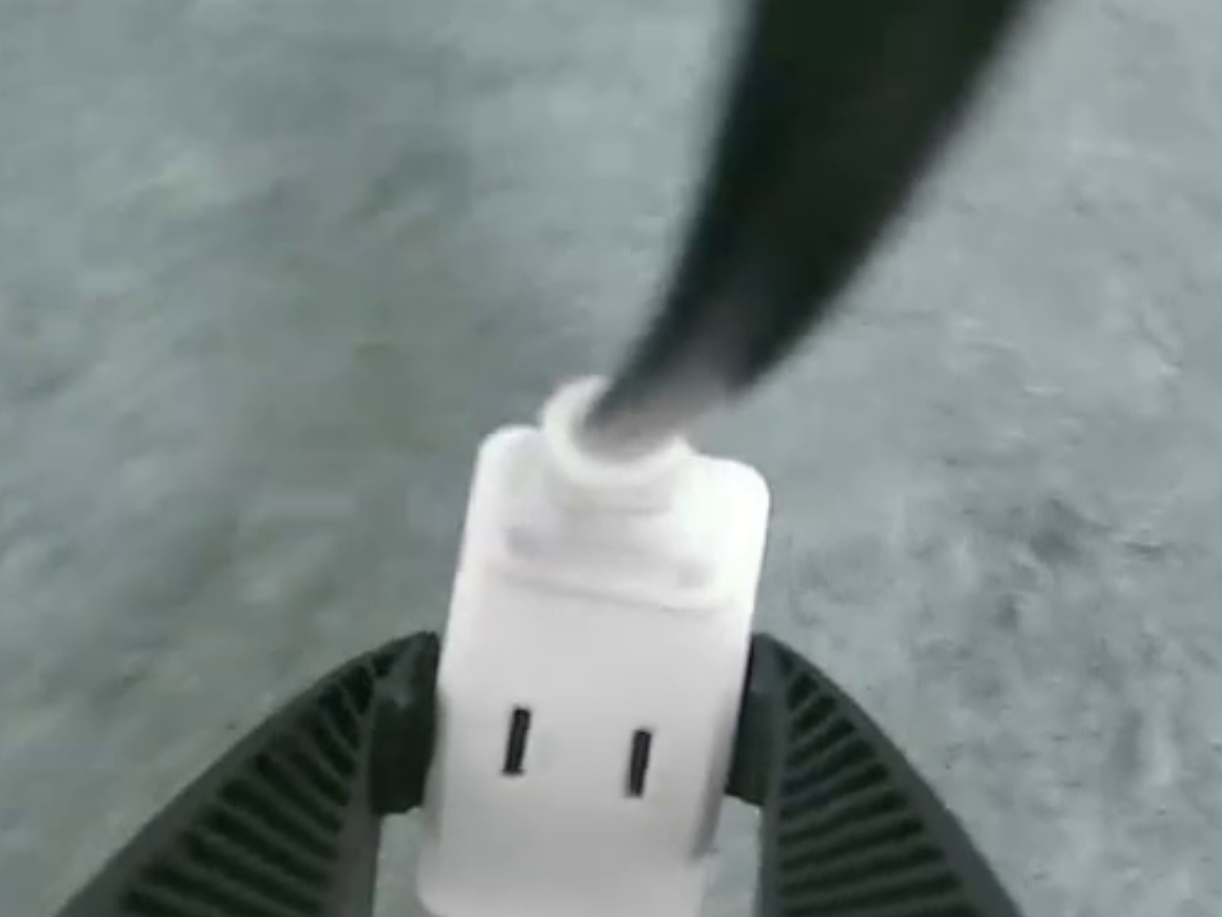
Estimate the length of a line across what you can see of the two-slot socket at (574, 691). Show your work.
Real span ~ 3.3 cm
Opposite edges: (440, 667), (736, 720)
Span in the image = sqrt((736 - 440)**2 + (720 - 667)**2) = 301 px
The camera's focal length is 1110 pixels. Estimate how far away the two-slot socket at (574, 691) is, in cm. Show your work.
Depth = focal length * real span / span in the image = 1110 * 3.3 / 301 = 12.2 cm
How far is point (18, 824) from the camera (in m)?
0.151
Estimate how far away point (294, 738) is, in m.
0.107
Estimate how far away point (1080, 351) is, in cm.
21.5
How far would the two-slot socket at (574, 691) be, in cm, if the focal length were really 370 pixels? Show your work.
Depth = focal length * real span / span in the image = 370 * 3.3 / 301 = 4.1 cm
